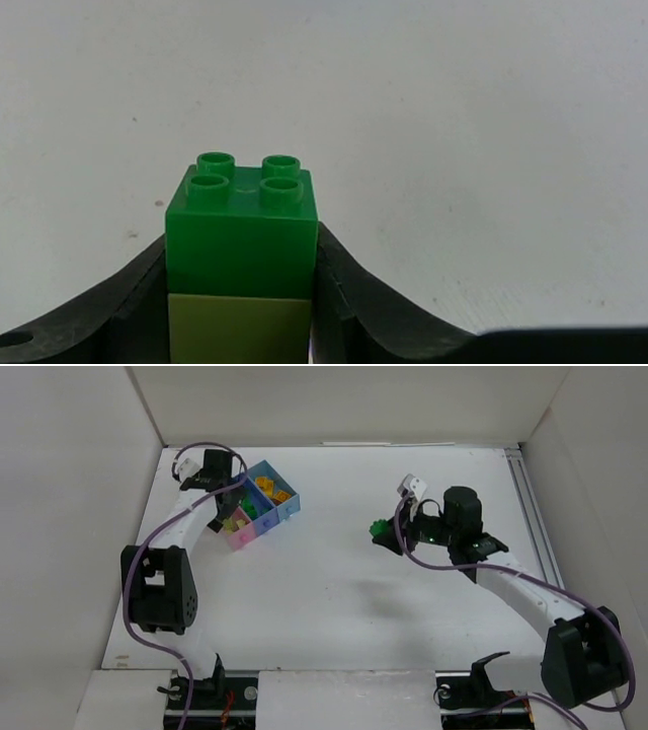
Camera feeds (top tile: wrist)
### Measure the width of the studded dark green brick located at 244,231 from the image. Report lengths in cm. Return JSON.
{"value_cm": 3.1}

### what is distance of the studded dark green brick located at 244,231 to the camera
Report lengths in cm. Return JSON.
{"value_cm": 10.9}

